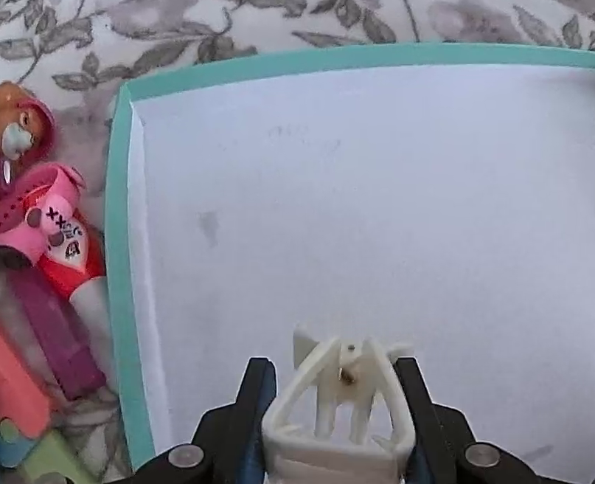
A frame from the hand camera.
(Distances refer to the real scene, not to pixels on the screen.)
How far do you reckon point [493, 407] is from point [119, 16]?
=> 29.7 cm
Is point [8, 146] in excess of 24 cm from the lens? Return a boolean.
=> false
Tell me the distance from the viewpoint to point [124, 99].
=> 18.4 cm
